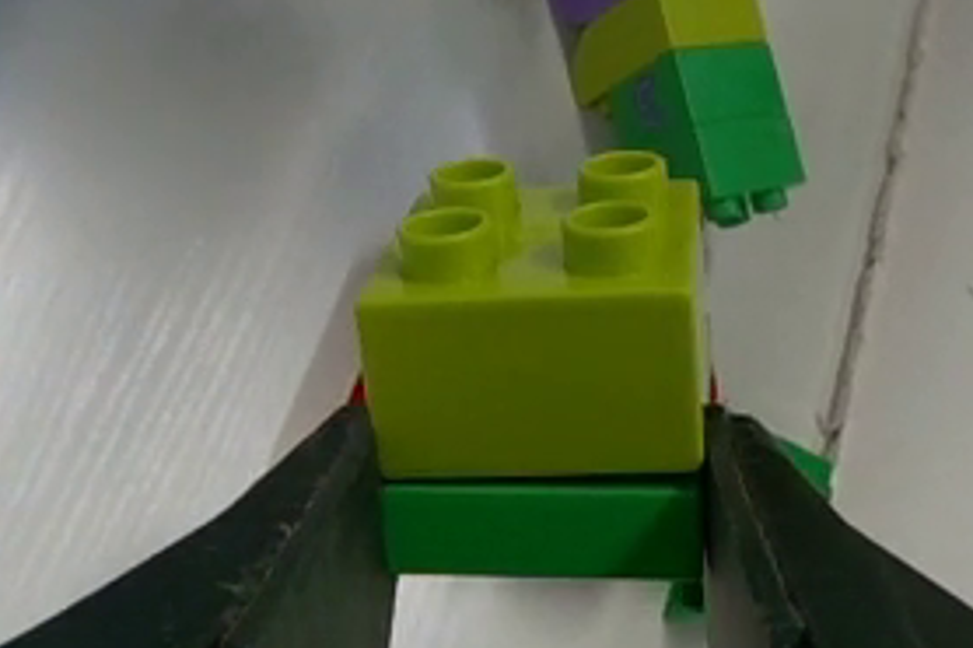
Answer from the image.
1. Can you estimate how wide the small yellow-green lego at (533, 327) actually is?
3.2 centimetres
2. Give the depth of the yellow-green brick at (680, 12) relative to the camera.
34.4 centimetres
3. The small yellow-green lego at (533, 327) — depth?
12.7 centimetres
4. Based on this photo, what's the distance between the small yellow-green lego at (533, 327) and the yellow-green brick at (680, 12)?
22.9 centimetres
